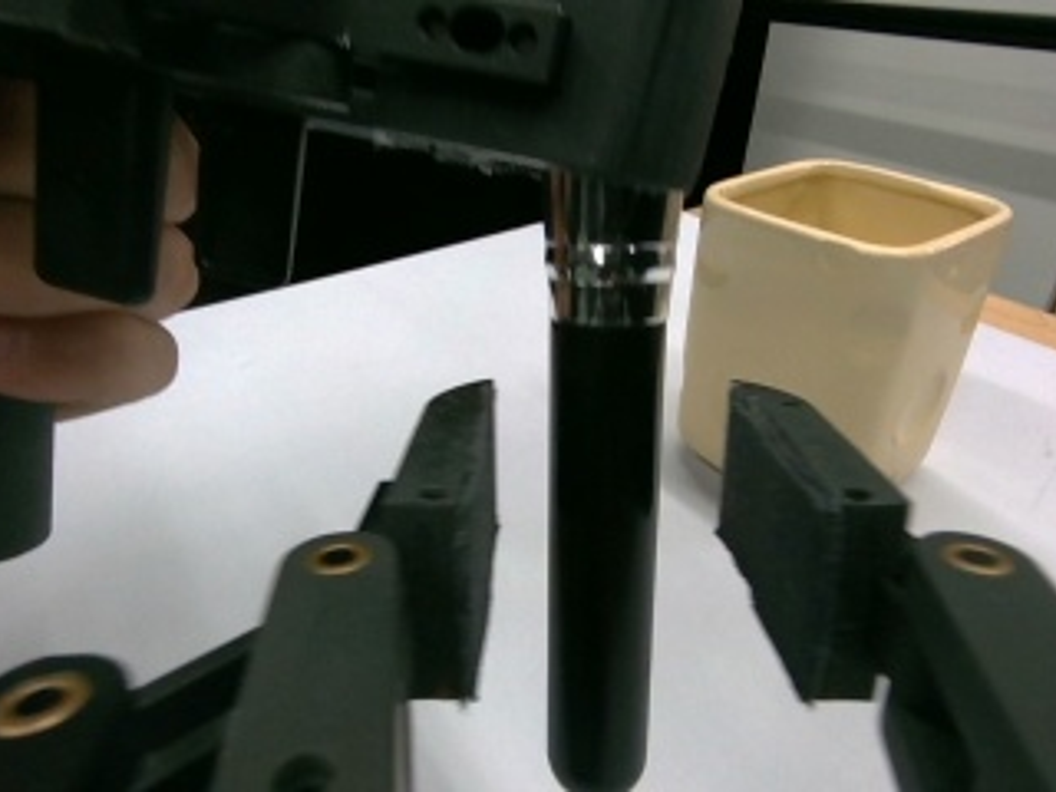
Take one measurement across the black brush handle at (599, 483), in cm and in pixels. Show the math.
True span ≈ 1.5 cm
Endpoints: (552, 480), (658, 487)
Span in the image = √((658 - 552)² + (487 - 480)²) = 106 px
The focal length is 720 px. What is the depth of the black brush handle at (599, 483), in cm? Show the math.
Distance from the camera = focal length × true span / span in the image = 720 × 1.5 / 106 = 10.2 cm
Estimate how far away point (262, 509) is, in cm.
27.2
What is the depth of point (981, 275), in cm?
23.3
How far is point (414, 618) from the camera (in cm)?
7.4
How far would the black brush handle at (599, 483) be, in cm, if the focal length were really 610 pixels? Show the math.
Distance from the camera = focal length × true span / span in the image = 610 × 1.5 / 106 = 8.6 cm
